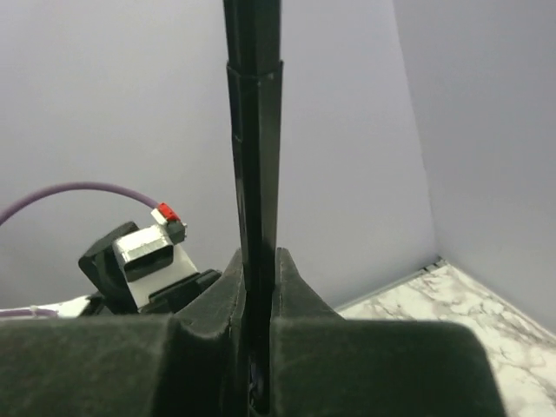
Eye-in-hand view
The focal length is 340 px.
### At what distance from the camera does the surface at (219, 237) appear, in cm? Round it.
75 cm or so.

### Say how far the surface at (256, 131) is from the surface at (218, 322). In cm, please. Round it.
Somewhere around 4 cm.

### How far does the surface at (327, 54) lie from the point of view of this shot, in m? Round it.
It's roughly 0.68 m from the lens.

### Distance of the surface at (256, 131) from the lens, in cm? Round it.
Approximately 6 cm.

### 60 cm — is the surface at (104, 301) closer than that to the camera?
Yes

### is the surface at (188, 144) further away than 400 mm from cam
Yes

